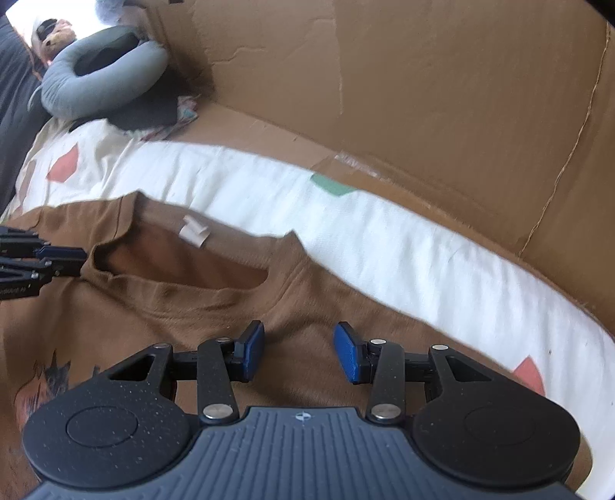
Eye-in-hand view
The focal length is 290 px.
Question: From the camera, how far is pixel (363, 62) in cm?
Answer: ~19.2 cm

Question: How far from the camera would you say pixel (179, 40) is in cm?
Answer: ~37.5 cm

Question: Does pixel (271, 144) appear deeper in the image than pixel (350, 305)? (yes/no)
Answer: Yes

